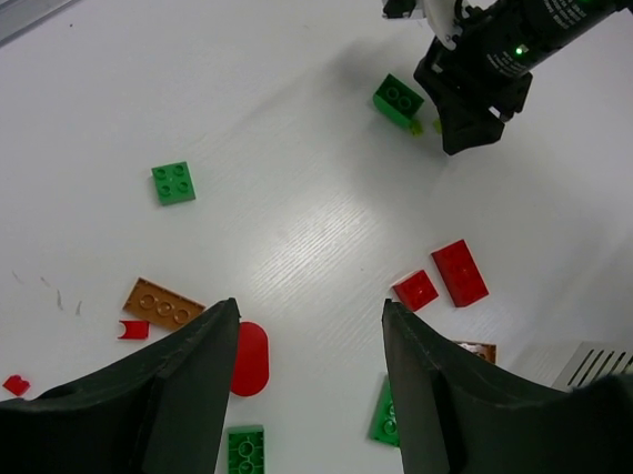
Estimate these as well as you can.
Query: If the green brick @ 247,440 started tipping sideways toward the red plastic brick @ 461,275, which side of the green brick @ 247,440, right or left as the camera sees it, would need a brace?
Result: right
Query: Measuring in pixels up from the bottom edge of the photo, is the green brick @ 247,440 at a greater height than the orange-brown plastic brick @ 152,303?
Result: no
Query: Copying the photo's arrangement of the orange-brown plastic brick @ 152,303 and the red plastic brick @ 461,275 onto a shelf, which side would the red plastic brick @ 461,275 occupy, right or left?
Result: right
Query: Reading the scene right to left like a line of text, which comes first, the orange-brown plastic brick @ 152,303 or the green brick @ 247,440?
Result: the green brick
